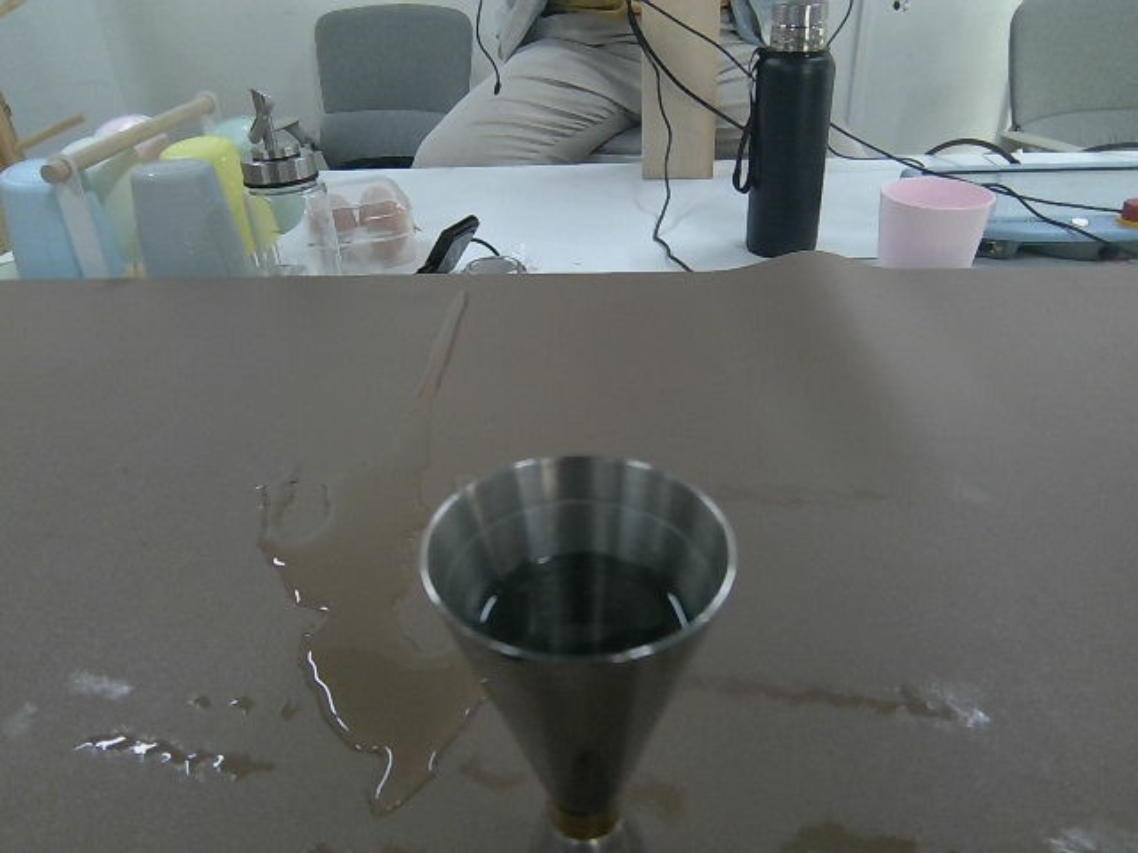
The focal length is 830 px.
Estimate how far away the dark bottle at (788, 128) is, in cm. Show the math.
Actual span ~ 6.9 cm
Endpoints: (753, 125), (827, 133)
Span in pixels = sqrt((827 - 753)**2 + (133 - 125)**2) = 74 px
Distance = focal length * actual span / span in pixels = 830 * 6.9 / 74 = 77.4 cm
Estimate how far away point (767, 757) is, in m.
0.226
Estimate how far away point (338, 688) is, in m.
0.253
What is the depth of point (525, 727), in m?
0.127
